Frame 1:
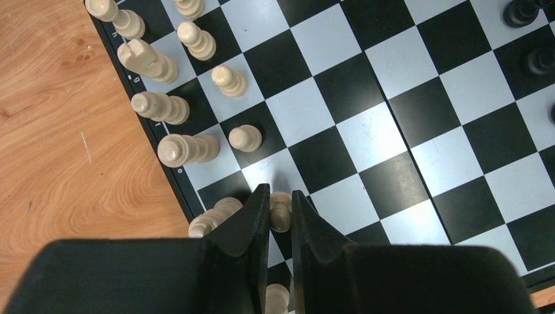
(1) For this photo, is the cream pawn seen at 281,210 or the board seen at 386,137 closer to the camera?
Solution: The cream pawn
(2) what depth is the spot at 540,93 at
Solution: About 15.6 centimetres
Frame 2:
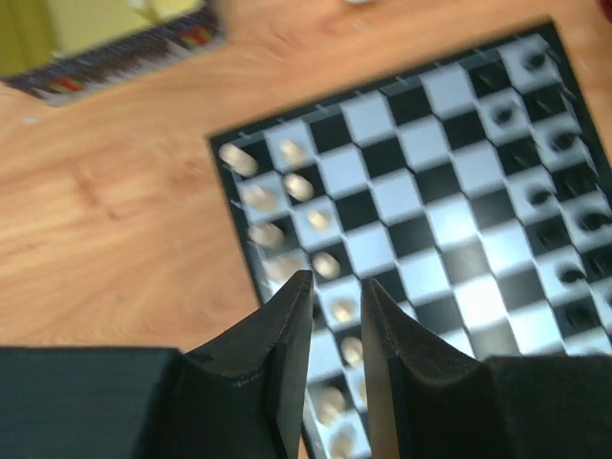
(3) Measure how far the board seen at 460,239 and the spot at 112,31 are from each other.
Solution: About 33.5 centimetres
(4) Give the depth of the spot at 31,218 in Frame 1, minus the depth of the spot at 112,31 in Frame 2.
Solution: -15.4 centimetres
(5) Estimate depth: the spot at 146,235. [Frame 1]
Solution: About 20.0 centimetres
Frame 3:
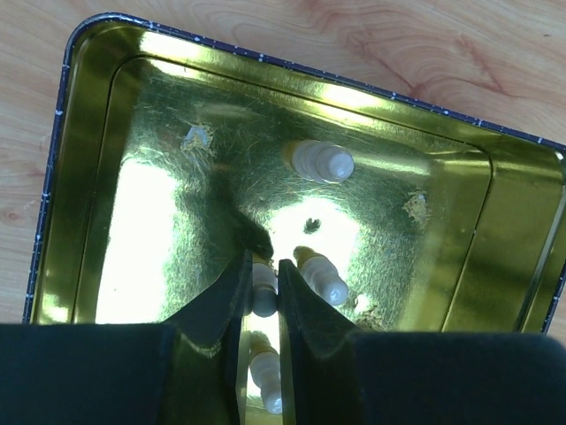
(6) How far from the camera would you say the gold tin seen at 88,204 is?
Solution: About 14.3 centimetres
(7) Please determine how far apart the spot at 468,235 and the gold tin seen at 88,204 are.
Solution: About 16.5 centimetres
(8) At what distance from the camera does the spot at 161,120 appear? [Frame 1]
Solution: About 15.2 centimetres
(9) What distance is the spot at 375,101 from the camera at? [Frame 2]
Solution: About 31.4 centimetres
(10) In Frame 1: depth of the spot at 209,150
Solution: About 16.3 centimetres
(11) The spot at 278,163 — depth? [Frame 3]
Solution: About 16.1 centimetres
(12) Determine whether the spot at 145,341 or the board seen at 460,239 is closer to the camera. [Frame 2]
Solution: The board seen at 460,239
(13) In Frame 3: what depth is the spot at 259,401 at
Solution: About 18.1 centimetres
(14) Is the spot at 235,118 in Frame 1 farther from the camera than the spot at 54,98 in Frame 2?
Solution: No
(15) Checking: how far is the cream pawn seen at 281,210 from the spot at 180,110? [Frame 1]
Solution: About 8.5 centimetres
